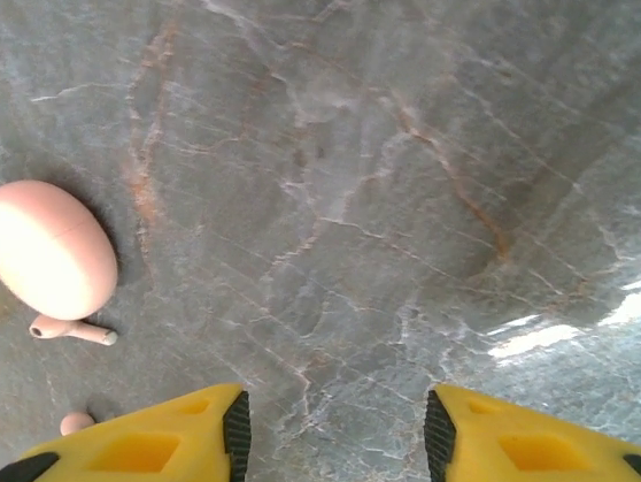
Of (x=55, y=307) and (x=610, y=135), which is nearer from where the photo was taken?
(x=610, y=135)

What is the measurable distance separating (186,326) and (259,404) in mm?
38

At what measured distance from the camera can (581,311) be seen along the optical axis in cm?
9.1

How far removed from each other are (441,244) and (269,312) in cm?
5.9

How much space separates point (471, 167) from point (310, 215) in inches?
1.60

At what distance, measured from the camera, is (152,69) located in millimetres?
111

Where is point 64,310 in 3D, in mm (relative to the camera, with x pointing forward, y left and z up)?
(153, 86, -23)

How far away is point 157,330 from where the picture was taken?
0.168 m

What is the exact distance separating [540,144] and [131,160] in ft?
0.351

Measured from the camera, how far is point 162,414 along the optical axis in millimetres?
76

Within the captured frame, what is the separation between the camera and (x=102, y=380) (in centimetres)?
21.0

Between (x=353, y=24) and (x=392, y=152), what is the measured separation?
2.6 cm

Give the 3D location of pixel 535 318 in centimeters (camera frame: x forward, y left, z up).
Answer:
(9.6, -4.7, -1.7)

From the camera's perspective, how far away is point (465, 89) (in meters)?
0.081

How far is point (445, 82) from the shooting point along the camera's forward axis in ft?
0.269

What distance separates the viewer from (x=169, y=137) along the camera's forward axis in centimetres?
11.9

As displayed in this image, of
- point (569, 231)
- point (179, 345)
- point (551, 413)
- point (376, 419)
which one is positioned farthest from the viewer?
point (179, 345)

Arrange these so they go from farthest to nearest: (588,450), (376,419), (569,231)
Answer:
(376,419) > (569,231) > (588,450)

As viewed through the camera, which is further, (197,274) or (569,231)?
(197,274)

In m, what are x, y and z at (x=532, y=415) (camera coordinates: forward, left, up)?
(0.074, -0.036, -0.029)

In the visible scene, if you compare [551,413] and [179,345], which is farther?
[179,345]

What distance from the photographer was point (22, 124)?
5.71 inches

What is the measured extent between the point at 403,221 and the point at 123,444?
6.8 centimetres
